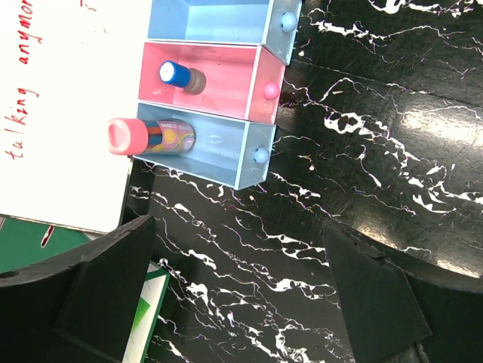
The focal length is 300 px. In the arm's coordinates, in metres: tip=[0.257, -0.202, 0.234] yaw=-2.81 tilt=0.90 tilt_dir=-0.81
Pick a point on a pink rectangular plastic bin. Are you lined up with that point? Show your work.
Pink rectangular plastic bin: at (244, 75)
Where the gripper would land if lowered straight down: (327, 188)
Offset right in the picture ~ -0.109 m
Offset up in the picture ~ 0.142 m
Picture right, in the arm's axes = (cos(yaw), sin(yaw)) = (cos(-2.81), sin(-2.81)) = (-0.946, -0.326)
Picture up, in the arm's axes = (-sin(yaw), cos(yaw)) = (0.326, -0.946)
Move = offset right * picture right + offset up * picture up = -0.109 * (-0.946, -0.326) + 0.142 * (0.326, -0.946) = (0.149, -0.099) m
Goal = tip + move = (0.257, -0.202) + (0.149, -0.099) = (0.406, -0.301) m
Distance to move = sqrt(0.149**2 + (-0.099)**2) = 0.179 m
Lined up (within 0.02 m)? 0.179 >= 0.02, so no
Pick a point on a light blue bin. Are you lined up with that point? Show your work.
Light blue bin: at (229, 144)
Where the gripper would land if lowered straight down: (327, 188)
Offset right in the picture ~ -0.132 m
Offset up in the picture ~ 0.054 m
Picture right, in the arm's axes = (cos(yaw), sin(yaw)) = (cos(-2.81), sin(-2.81)) = (-0.946, -0.326)
Picture up, in the arm's axes = (-sin(yaw), cos(yaw)) = (0.326, -0.946)
Move = offset right * picture right + offset up * picture up = -0.132 * (-0.946, -0.326) + 0.054 * (0.326, -0.946) = (0.142, -0.008) m
Goal = tip + move = (0.257, -0.202) + (0.142, -0.008) = (0.399, -0.210) m
Distance to move = sqrt(0.142**2 + (-0.008)**2) = 0.142 m
Lined up (within 0.02 m)? 0.142 >= 0.02, so no
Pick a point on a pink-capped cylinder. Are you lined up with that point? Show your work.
Pink-capped cylinder: at (131, 136)
Where the gripper would land if lowered straight down: (327, 188)
Offset right in the picture ~ -0.186 m
Offset up in the picture ~ 0.057 m
Picture right, in the arm's axes = (cos(yaw), sin(yaw)) = (cos(-2.81), sin(-2.81)) = (-0.946, -0.326)
Picture up, in the arm's axes = (-sin(yaw), cos(yaw)) = (0.326, -0.946)
Move = offset right * picture right + offset up * picture up = -0.186 * (-0.946, -0.326) + 0.057 * (0.326, -0.946) = (0.195, 0.007) m
Goal = tip + move = (0.257, -0.202) + (0.195, 0.007) = (0.452, -0.195) m
Distance to move = sqrt(0.195**2 + 0.007**2) = 0.195 m
Lined up (within 0.02 m)? 0.195 >= 0.02, so no
